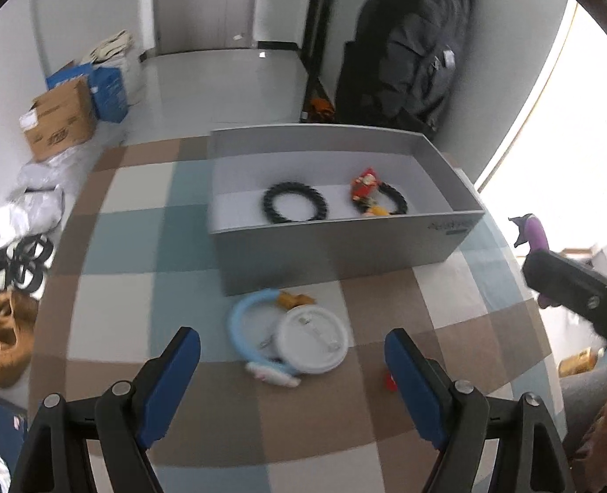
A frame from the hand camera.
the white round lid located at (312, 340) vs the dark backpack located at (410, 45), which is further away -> The dark backpack.
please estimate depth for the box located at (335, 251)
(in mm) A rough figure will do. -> 151 mm.
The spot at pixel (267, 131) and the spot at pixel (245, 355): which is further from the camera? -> The spot at pixel (267, 131).
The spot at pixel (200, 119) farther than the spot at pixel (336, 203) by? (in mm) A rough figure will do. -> 804 mm.
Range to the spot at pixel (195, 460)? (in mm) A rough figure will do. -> 102 mm.
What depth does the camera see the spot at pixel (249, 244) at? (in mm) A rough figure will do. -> 128 mm.
